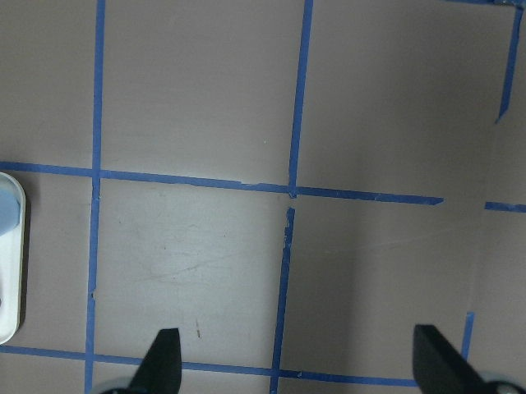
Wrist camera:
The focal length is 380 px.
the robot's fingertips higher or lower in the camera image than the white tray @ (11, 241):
lower
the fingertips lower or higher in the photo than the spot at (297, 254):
lower
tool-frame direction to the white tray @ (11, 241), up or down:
down
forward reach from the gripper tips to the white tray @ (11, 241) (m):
0.300
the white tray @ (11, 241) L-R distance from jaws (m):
left: 0.324
